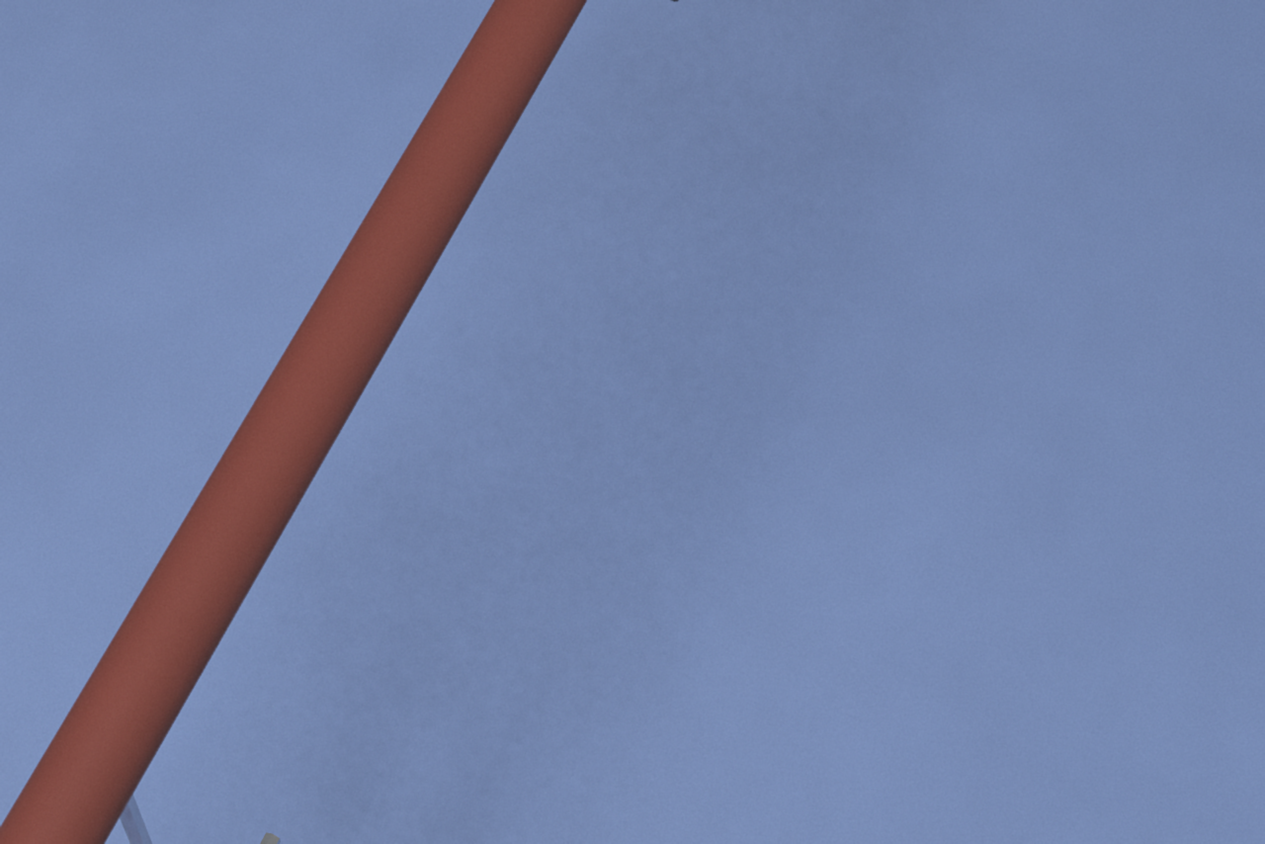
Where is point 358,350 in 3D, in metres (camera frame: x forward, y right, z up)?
(0.342, -0.042, 0.011)

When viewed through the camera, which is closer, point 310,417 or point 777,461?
point 310,417

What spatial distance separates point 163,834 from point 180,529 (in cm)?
18.7

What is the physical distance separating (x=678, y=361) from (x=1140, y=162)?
0.136 meters

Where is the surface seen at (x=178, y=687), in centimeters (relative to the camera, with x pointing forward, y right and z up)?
(31.7, -6.5, -3.8)

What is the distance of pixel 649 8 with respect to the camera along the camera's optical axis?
1.992ft

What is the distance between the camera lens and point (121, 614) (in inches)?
20.48

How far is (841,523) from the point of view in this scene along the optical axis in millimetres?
531

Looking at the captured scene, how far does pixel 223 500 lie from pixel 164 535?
21.0 centimetres

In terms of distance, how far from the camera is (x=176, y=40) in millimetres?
603

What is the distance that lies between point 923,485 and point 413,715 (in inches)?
5.28

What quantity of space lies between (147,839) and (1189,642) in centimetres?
26.8

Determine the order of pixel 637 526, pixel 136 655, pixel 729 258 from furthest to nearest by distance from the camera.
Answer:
pixel 729 258 → pixel 637 526 → pixel 136 655

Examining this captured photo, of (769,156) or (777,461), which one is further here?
(769,156)

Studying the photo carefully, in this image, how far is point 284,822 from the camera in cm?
49.5

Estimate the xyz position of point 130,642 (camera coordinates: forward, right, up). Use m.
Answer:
(0.316, -0.072, -0.032)

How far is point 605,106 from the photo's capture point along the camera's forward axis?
591 mm

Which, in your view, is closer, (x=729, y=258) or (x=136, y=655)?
(x=136, y=655)

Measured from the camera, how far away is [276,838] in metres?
0.410

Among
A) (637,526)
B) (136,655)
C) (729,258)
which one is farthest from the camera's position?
(729,258)

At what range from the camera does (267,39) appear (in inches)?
23.72

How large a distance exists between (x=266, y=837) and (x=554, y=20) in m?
0.159

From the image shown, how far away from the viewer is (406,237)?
350 mm
